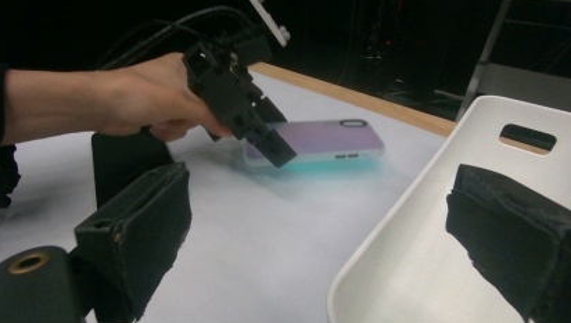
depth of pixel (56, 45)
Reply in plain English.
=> Looking through the camera, pixel (56, 45) is about 93.1 centimetres away.
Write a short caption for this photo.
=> Tabletop scene with a hand and a white tray
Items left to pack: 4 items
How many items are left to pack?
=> 4 items
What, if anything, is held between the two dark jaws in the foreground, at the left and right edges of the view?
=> Nothing, they're open and empty
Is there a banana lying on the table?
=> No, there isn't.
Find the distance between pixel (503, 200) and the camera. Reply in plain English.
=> The picture puts pixel (503, 200) at a depth of 7.3 centimetres.
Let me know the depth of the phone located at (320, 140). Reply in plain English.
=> The phone located at (320, 140) appears at a camera distance of 31.8 centimetres.
